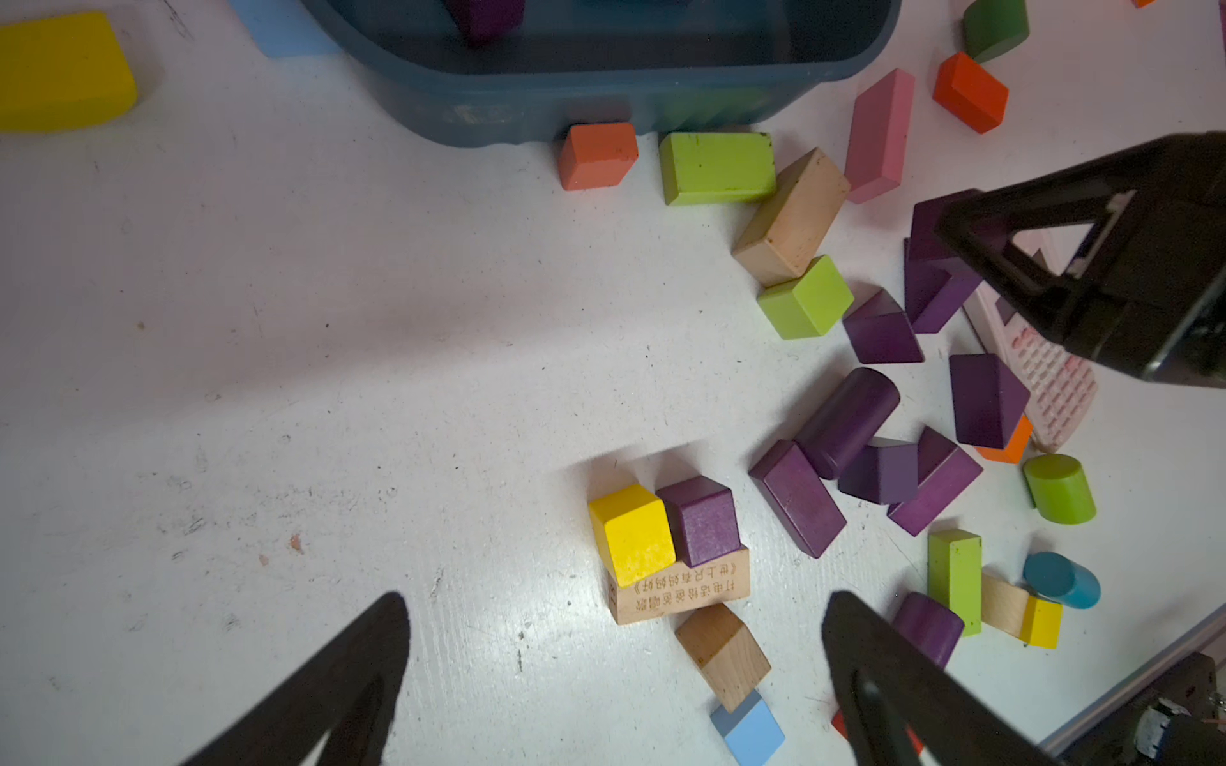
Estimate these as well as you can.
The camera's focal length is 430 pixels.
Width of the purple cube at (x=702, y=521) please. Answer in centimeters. 3 cm.
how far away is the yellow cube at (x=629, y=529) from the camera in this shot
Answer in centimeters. 19 cm.
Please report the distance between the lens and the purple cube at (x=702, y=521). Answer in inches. 8 in.
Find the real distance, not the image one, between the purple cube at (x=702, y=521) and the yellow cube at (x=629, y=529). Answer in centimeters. 4 cm.
